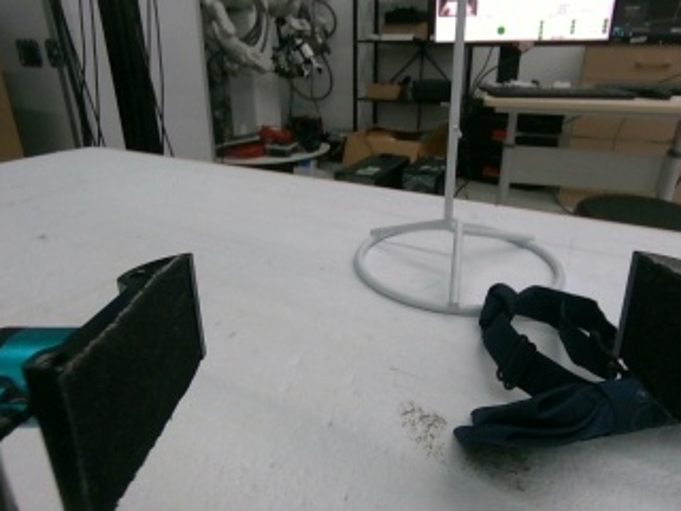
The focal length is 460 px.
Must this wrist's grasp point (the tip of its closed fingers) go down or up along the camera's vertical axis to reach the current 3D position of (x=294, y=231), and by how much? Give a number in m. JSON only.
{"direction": "up", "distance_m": 0.026}

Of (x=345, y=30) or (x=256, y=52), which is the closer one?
(x=256, y=52)

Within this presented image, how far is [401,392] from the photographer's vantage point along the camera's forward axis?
7.82 inches

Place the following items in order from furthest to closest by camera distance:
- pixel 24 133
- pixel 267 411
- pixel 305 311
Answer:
pixel 24 133, pixel 305 311, pixel 267 411

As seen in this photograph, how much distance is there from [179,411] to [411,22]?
3.345m

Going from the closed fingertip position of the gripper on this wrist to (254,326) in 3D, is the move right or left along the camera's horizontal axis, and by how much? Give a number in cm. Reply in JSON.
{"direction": "left", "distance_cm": 5.9}

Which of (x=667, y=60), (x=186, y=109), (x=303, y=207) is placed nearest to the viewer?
(x=303, y=207)

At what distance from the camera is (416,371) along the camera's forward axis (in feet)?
0.697

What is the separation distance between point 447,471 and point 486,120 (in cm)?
234.7

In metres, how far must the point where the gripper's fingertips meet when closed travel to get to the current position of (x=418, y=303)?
0.157

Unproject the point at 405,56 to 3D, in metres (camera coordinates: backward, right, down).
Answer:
(-3.336, 0.474, -1.446)

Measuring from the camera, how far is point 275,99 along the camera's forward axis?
316.3 cm

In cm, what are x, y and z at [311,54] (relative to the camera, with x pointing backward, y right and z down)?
(-304.3, -18.6, -132.2)

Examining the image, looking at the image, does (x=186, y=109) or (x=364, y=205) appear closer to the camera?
(x=364, y=205)

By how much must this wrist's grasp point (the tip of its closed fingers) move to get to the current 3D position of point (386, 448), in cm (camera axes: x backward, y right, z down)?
(-6.0, 0.4, 6.5)

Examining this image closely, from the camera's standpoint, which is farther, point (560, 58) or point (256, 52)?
point (256, 52)

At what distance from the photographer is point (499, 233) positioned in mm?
355

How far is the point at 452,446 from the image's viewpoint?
17.1cm

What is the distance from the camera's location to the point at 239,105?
119.56 inches

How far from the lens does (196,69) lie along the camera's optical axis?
7.897 feet

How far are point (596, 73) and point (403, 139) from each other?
106.4cm

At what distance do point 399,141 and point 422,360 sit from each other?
2460 millimetres

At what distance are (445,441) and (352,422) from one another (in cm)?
3.7

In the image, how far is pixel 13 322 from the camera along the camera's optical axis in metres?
0.254

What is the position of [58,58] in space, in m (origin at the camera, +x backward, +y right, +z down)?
(-1.869, -1.118, -0.782)

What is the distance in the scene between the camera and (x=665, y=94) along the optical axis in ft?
4.421

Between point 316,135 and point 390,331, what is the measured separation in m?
3.107
